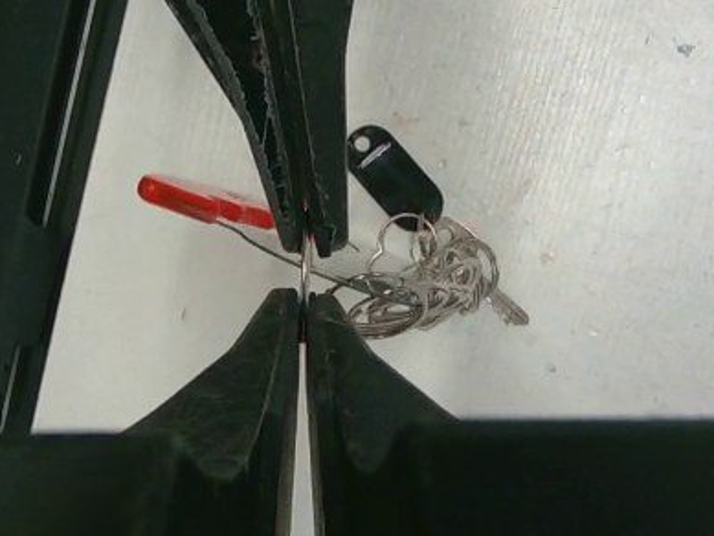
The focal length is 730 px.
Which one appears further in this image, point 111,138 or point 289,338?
point 111,138

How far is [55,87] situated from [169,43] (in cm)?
5.6

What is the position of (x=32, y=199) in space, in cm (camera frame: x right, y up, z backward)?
(-14.4, 3.0, -31.1)

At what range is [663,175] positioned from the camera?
28.0 centimetres

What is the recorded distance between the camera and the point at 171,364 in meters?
0.31

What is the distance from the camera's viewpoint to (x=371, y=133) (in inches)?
11.30

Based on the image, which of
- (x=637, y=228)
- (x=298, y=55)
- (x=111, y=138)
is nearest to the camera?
(x=298, y=55)

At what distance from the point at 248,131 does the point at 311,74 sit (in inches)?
0.60

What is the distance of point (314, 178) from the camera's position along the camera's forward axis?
0.409ft

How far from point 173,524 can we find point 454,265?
9.98 inches

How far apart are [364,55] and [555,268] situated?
0.11m

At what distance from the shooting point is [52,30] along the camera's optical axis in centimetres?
30.0

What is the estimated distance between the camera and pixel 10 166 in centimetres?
30.9

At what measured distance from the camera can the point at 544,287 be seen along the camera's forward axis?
28.9 cm

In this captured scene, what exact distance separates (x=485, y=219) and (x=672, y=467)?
0.26 meters

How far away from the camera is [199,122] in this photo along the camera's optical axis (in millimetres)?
297

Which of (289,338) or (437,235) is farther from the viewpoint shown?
(437,235)

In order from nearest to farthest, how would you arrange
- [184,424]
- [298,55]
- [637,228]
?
1. [184,424]
2. [298,55]
3. [637,228]

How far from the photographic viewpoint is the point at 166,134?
300mm

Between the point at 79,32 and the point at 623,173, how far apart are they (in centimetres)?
23.2

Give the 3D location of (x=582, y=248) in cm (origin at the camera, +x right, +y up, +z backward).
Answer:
(8.7, 0.8, -28.6)

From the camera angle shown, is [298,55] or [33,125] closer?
[298,55]

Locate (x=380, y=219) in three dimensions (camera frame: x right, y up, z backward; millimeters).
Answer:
(9, 20, -292)
